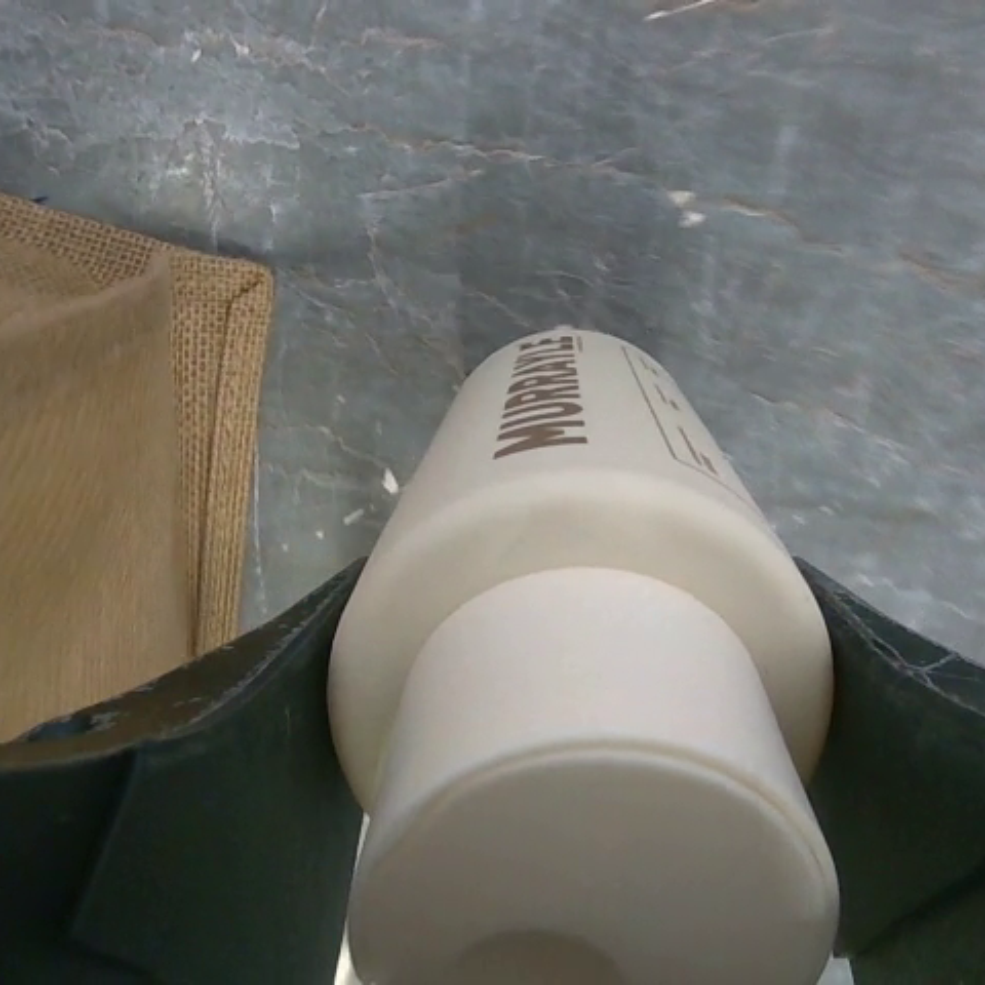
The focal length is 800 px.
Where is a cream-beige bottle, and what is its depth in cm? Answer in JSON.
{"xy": [583, 661], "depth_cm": 7.9}
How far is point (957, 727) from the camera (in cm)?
7.7
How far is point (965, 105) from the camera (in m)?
0.243
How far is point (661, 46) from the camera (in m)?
0.227
